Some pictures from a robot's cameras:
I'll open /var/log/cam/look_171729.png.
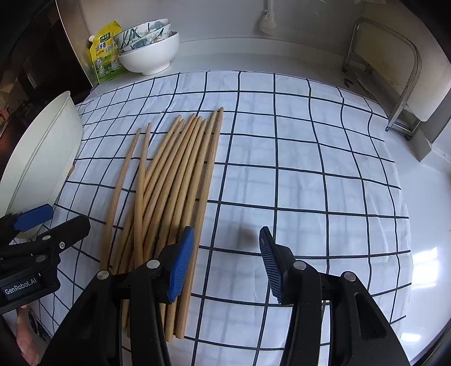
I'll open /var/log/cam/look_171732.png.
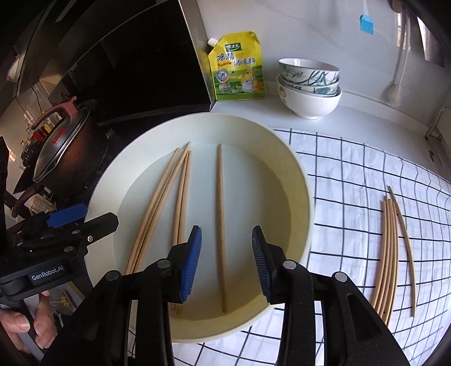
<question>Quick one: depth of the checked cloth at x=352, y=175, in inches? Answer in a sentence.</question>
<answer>Looking through the camera, the checked cloth at x=352, y=175 is about 9.0 inches away.</answer>
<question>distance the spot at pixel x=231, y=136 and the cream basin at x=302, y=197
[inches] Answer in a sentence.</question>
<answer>The distance of the spot at pixel x=231, y=136 from the cream basin at x=302, y=197 is about 5.7 inches.</answer>
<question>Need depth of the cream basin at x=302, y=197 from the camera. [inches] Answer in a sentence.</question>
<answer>From the viewpoint of this photo, the cream basin at x=302, y=197 is 6.4 inches away.</answer>
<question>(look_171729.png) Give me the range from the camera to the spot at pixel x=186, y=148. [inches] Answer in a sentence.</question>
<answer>The depth of the spot at pixel x=186, y=148 is 6.6 inches.</answer>
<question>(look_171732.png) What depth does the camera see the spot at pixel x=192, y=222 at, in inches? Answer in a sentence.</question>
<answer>In camera coordinates, the spot at pixel x=192, y=222 has a depth of 8.5 inches.</answer>
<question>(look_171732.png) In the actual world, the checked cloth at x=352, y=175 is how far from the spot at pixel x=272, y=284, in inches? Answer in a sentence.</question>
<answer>The estimated distance from the spot at pixel x=272, y=284 to the checked cloth at x=352, y=175 is 10.1 inches.</answer>
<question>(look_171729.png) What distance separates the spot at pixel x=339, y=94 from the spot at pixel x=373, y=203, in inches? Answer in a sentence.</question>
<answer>distance from the spot at pixel x=339, y=94 to the spot at pixel x=373, y=203 is roughly 5.8 inches</answer>
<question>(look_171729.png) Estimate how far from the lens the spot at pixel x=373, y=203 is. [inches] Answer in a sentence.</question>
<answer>The photo places the spot at pixel x=373, y=203 at a depth of 5.0 inches.</answer>
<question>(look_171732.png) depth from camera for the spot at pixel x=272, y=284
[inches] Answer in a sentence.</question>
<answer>As far as I can tell, the spot at pixel x=272, y=284 is 2.7 inches from the camera.</answer>
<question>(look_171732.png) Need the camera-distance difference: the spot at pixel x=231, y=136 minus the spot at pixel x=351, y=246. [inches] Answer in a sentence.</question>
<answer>How much farther the spot at pixel x=231, y=136 is than the spot at pixel x=351, y=246 from the camera: 2.9 inches.</answer>
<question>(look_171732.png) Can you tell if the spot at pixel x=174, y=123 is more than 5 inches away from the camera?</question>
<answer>Yep.</answer>
